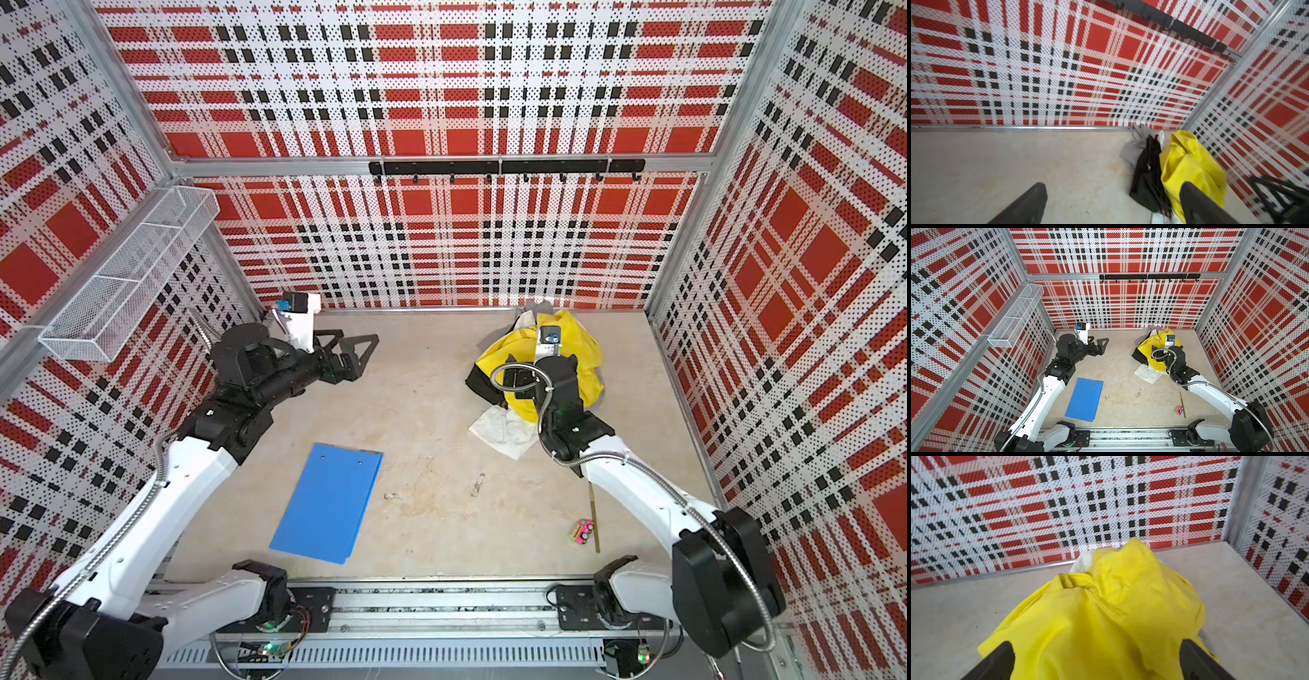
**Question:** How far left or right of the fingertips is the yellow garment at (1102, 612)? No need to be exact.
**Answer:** Right 7 millimetres.

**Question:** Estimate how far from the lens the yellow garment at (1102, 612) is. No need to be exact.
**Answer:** 216 millimetres.

